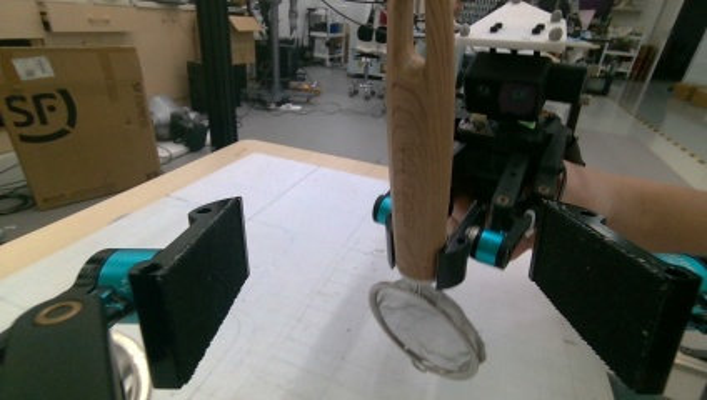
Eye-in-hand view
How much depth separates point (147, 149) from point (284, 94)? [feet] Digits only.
5.5

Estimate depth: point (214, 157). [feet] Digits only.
2.1

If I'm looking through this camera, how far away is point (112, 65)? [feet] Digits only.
5.1

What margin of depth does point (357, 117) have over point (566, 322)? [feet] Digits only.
9.8

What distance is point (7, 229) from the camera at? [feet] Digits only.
4.7

